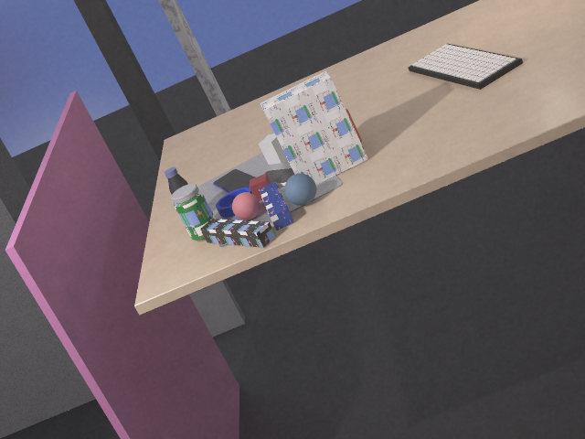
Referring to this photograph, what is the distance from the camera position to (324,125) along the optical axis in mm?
2822

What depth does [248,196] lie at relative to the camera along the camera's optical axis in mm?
2834

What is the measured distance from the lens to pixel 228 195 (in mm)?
2990

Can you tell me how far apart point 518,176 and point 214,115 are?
8.278 ft

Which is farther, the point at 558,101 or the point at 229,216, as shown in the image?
the point at 229,216

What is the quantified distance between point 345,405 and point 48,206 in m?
1.17

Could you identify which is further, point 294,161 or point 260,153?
point 260,153

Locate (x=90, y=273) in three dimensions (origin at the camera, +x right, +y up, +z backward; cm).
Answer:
(-49.5, -13.1, -307.2)

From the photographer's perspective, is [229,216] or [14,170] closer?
[229,216]

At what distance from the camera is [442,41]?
3361 millimetres

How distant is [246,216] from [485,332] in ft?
3.74

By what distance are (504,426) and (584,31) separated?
103.6 cm

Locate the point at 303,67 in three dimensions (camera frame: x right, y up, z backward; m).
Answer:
(0.061, 0.816, -6.709)

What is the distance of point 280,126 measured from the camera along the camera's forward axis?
9.209 feet

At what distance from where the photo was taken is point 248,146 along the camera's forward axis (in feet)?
10.84

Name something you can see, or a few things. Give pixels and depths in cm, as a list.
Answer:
- block [272, 149]: 307.7 cm
- ball [300, 189]: 275.5 cm

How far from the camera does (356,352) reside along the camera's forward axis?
390.8 cm

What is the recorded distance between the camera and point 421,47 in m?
3.40
